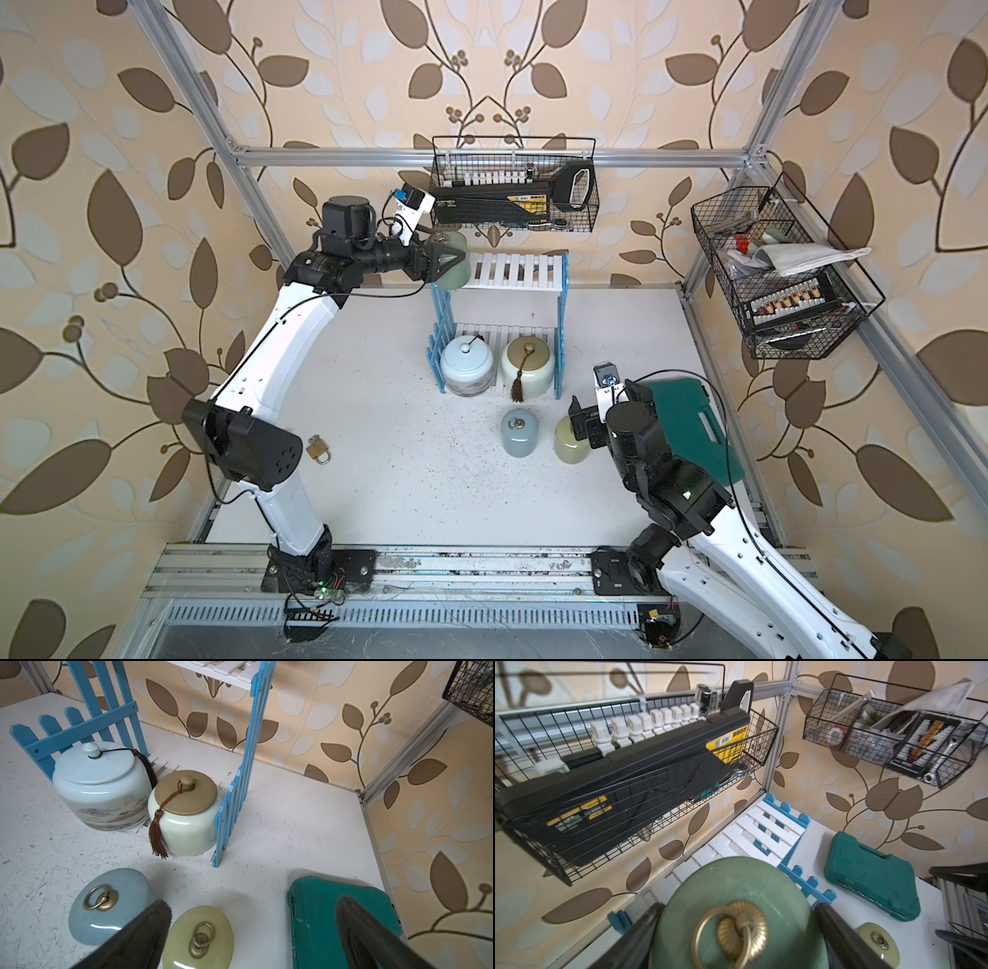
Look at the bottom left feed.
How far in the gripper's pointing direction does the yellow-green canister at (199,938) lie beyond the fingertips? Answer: It's 5.4 cm.
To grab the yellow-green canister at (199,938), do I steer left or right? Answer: Confirmed: left.
